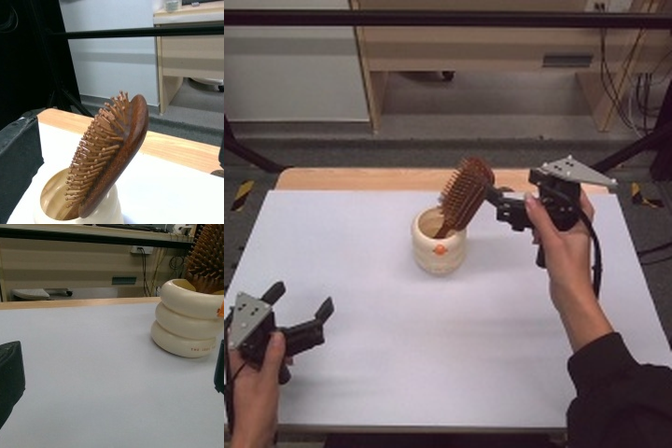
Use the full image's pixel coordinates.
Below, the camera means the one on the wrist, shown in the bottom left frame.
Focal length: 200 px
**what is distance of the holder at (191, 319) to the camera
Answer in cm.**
Somewhere near 28.0 cm.

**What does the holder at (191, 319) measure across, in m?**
Best guess: 0.096 m.

